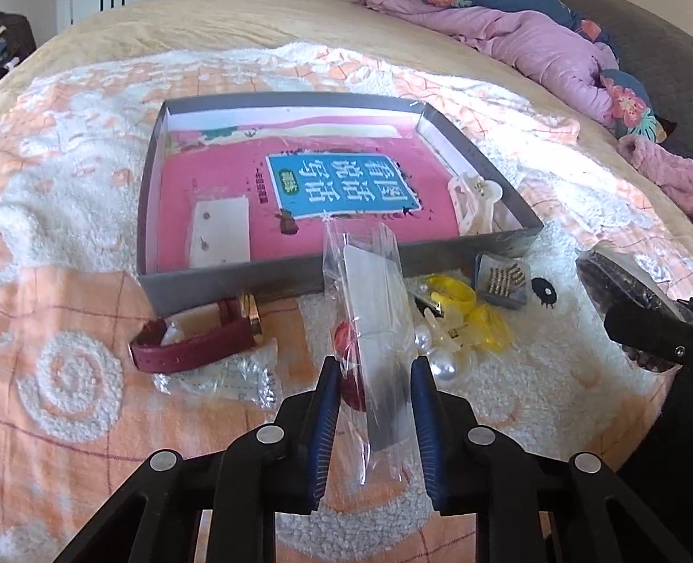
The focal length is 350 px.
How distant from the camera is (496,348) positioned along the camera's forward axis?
19.7 centimetres

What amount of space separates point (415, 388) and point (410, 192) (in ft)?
0.80

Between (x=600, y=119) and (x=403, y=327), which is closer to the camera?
(x=403, y=327)

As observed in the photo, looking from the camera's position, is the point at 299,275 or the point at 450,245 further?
the point at 450,245

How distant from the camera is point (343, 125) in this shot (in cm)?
36.3

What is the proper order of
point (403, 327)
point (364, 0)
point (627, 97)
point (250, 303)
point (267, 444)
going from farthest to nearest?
point (364, 0) > point (627, 97) > point (250, 303) > point (403, 327) > point (267, 444)

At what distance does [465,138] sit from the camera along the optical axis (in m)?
0.34

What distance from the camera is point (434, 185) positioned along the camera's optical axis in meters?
0.33

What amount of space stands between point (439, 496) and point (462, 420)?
24 millimetres

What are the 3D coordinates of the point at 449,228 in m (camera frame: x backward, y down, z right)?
(-0.290, -0.046, 0.088)

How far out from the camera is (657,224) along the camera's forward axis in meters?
0.43

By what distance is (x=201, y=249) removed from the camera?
0.701ft

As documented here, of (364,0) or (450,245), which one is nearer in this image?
(450,245)

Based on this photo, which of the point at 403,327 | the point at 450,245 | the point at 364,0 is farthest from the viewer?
the point at 364,0

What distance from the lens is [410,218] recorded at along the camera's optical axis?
288 millimetres

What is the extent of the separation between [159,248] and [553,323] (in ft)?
0.97

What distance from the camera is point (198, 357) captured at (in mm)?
149

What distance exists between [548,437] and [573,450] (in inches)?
1.03

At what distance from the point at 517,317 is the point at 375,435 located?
17.4cm

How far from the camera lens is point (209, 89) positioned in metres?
0.39

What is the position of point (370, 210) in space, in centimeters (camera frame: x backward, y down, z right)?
(-28.1, -5.7, 1.9)

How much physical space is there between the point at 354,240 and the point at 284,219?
0.469 feet

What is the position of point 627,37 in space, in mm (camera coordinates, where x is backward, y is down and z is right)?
(-871, -1076, 1183)
